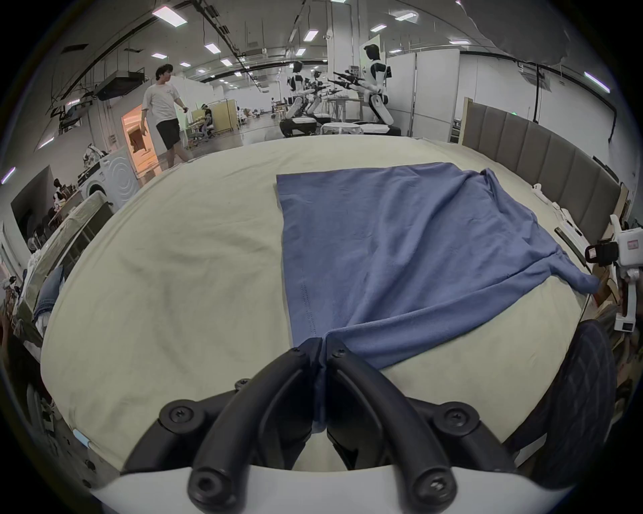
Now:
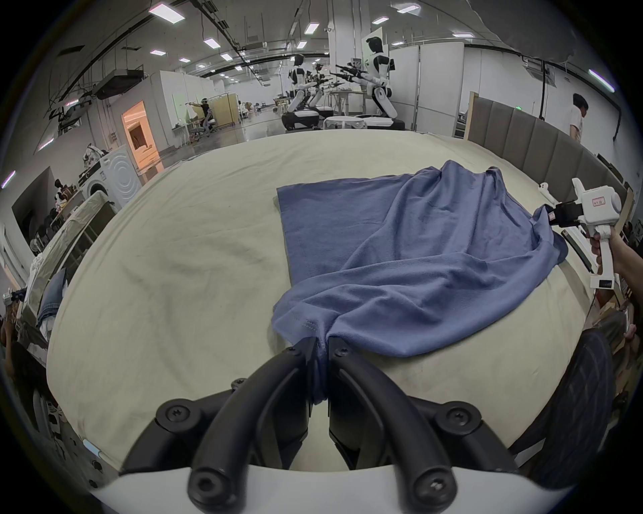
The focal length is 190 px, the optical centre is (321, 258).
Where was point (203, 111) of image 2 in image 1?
[202, 116]
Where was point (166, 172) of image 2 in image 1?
[166, 173]
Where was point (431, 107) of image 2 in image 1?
[426, 114]
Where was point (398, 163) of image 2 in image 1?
[394, 164]
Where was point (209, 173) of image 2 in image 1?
[209, 173]
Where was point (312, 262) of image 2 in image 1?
[309, 249]
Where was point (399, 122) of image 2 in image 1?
[395, 129]
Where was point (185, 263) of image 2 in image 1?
[185, 253]
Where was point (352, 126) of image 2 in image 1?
[349, 132]
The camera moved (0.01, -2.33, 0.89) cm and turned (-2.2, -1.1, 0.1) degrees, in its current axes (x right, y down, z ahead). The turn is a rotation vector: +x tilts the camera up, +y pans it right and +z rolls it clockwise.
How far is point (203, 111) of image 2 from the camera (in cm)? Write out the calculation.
Same point in image 1: (202, 116)
Lens distortion: too large to triangulate
Estimated depth ≈ 451.0 cm
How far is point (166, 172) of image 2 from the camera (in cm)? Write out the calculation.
Same point in image 1: (166, 173)
Lens distortion: too large to triangulate
Estimated depth ≈ 66.1 cm
